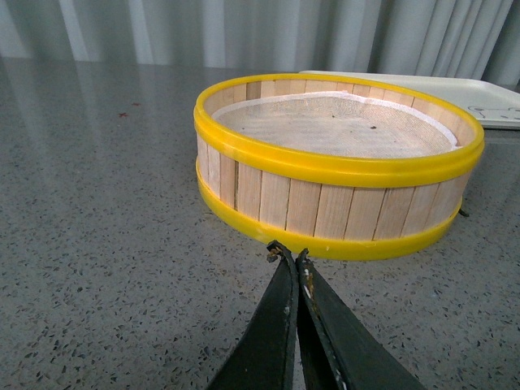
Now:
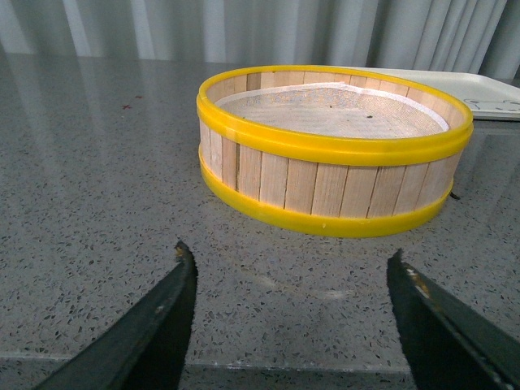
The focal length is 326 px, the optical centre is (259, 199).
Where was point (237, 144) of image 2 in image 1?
[236, 161]
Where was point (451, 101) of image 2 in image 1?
[459, 113]
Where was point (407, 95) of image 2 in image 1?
[412, 105]
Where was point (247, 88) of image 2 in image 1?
[247, 98]
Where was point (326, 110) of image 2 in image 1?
[328, 121]
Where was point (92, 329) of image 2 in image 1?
[77, 369]
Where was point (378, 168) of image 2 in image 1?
[385, 189]
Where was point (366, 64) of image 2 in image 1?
[367, 69]
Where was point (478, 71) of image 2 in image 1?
[482, 77]
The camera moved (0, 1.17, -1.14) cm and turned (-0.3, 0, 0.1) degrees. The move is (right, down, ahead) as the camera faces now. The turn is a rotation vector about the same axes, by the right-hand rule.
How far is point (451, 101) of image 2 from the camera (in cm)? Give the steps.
In image 1: (459, 113)
Lens distortion: small
Corrected for the turn = (459, 113) rotated by (0.3, 0, -0.1) degrees = (459, 111)
Shift in y = 111 − 101 = 10 px
Pixels from centre = 111 − 199 = -88 px
Depth = (focal length × move down − pixels from centre × move ahead) / shift = (326 × 1.17 − (-88) × (-1.14)) / 10 = (381.42 − 100.32) / 10 = 281.1 / 10 = 28.1 cm
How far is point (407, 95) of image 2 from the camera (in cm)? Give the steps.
In image 1: (412, 105)
Lens distortion: small
Corrected for the turn = (412, 105) rotated by (0.3, 0, -0.1) degrees = (412, 103)
Shift in y = 103 − 95 = 8 px, too small to triangulate
Depth ≈ 32.6 cm
